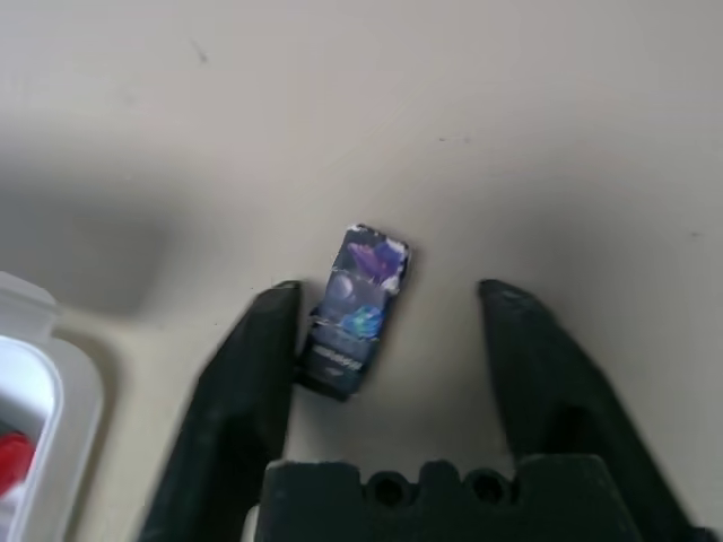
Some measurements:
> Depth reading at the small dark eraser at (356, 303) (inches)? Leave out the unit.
4.4
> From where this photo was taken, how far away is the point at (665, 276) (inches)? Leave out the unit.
4.4
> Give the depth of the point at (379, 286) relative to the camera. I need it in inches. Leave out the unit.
4.5
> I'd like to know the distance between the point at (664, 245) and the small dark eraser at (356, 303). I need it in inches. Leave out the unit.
3.2
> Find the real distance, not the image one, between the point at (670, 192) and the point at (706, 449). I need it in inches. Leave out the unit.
2.5
